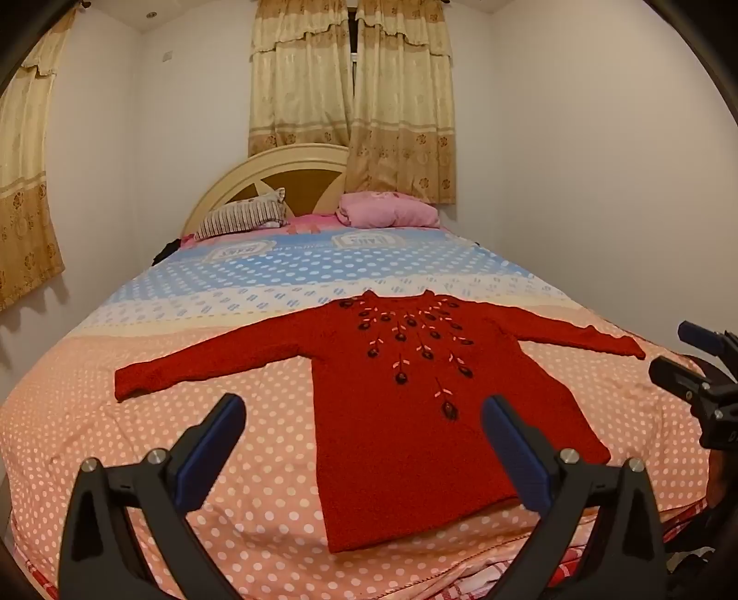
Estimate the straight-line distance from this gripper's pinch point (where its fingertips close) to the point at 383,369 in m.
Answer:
0.291

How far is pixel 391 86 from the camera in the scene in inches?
60.42

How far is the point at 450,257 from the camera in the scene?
3.279 feet

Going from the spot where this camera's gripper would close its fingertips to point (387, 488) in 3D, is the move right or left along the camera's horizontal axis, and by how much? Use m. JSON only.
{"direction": "right", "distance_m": 0.027}

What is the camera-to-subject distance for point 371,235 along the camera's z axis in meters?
1.324

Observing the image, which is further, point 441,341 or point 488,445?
point 441,341

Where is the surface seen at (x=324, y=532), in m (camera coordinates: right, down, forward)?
(-0.034, 0.207, 0.208)

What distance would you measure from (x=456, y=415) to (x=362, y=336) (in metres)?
0.232

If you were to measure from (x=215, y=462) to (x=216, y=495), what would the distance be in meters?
0.234

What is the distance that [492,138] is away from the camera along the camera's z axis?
179.7 centimetres

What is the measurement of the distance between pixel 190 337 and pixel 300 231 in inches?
41.58

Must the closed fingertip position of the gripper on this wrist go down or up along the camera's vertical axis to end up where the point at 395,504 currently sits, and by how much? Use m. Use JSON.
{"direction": "down", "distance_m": 0.149}

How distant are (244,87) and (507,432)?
7.764 feet

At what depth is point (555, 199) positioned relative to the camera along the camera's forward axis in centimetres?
141.7

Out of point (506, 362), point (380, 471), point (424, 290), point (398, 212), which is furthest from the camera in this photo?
point (398, 212)

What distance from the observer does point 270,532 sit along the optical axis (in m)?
0.204

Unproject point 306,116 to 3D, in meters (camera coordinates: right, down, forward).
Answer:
(-0.384, -1.402, 1.612)

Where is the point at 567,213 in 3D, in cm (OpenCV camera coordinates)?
(130.7, -63.7, 134.2)

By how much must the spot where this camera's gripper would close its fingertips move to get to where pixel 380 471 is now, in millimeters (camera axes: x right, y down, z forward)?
(21, 130, 133)

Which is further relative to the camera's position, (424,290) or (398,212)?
(398,212)

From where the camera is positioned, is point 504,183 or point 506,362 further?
point 504,183

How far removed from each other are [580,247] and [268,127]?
2.210 meters

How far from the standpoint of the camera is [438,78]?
1.525m

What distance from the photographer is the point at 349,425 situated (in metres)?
0.320

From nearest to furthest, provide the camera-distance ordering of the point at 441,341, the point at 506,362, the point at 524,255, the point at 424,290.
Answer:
the point at 506,362 < the point at 441,341 < the point at 424,290 < the point at 524,255

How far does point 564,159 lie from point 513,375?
170.1 centimetres

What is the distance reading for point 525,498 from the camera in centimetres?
6.3
